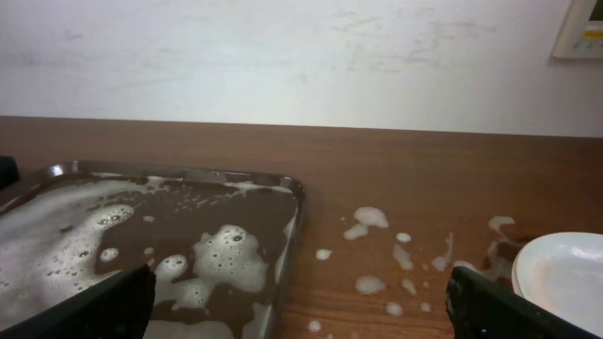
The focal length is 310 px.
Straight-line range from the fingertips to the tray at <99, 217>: 0.373 meters.
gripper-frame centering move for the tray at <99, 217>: 0.247 meters left / 0.140 meters down.
